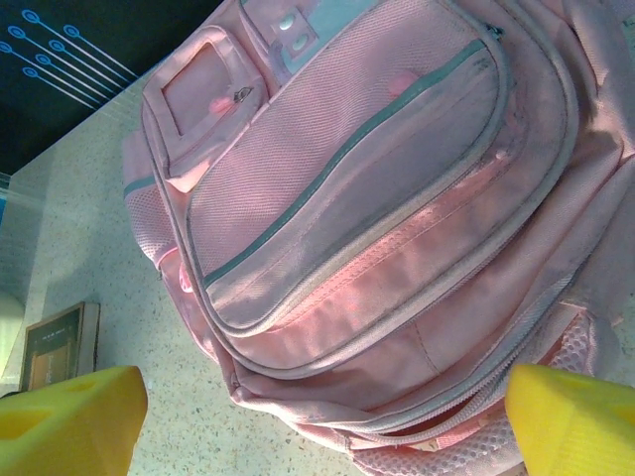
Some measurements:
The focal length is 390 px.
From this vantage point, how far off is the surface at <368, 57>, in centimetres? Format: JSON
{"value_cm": 22.7}
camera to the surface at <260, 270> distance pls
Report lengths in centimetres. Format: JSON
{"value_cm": 21.9}
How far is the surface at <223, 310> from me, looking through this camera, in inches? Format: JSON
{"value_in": 9.1}
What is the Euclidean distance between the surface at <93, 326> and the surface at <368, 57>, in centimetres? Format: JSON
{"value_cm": 41.2}
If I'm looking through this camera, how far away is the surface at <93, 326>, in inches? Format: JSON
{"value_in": 17.3}
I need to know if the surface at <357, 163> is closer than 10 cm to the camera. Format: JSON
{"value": false}
